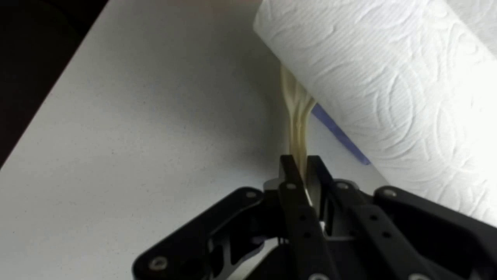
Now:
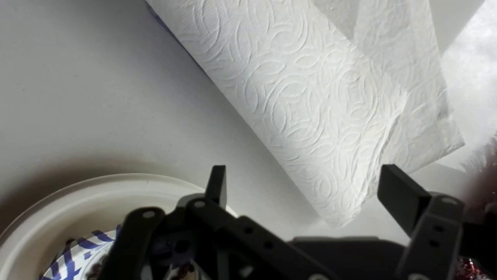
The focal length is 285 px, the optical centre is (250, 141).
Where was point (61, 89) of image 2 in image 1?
[183, 198]
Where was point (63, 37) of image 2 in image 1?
[188, 138]
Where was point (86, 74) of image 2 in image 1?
[211, 178]
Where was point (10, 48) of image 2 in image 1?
[132, 156]
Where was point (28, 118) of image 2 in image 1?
[147, 235]
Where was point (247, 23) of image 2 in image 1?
[448, 105]
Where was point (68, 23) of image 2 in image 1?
[193, 121]
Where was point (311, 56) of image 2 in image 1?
out of view
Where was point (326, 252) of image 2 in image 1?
on the gripper
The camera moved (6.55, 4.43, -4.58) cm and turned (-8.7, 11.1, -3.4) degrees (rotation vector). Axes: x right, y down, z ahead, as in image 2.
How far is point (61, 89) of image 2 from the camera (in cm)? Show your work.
Match in image 1: (183, 198)
Lens distortion: small
Corrected for the turn = (183, 198) rotated by (8.7, -11.1, 3.4) degrees = (121, 150)
Disparity in y = 150 - 89 = 61 px
Pixels from centre = 150 - 141 = 9 px
Depth = (focal length · move down - pixels from centre · move ahead) / disparity = (285 · 4.43 - 9 · (-4.58)) / 61 = (1262.55 - (-41.22)) / 61 = 1303.77 / 61 = 21.4 cm
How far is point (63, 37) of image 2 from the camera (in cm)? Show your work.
Match in image 1: (188, 138)
Lens distortion: small
Corrected for the turn = (188, 138) rotated by (8.7, -11.1, 3.4) degrees = (127, 87)
Disparity in x = 127 - 63 = 64 px
Pixels from centre = 127 - 250 = -123 px
Depth = (focal length · move right - pixels from centre · move ahead) / disparity = (285 · 6.55 - (-123) · (-4.58)) / 64 = (1866.75 - 563.34) / 64 = 1303.41 / 64 = 20.4 cm
